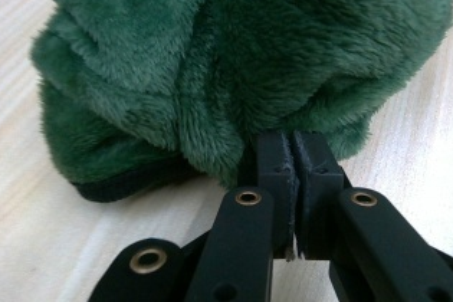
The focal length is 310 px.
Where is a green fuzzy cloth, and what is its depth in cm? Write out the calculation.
Pixel: (200, 52)
Edges: (42, 79), (409, 79)
Apparent span = 409 - 42 = 367 px
True span ~ 9.9 cm
Distance from the camera = focal length * true span / apparent span = 310 * 9.9 / 367 = 8.4 cm
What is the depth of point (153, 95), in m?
0.095
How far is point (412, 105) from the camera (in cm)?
13.5
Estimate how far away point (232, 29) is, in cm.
9.3
